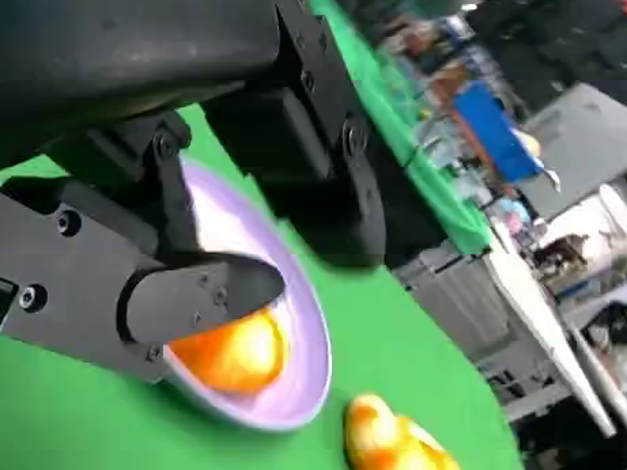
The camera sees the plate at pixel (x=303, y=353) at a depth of 0.40 meters.
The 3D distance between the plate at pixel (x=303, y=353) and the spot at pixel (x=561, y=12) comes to 2.13 meters.
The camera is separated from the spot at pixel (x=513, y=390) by 2.48 meters.
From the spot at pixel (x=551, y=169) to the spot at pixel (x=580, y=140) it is 0.12 meters.
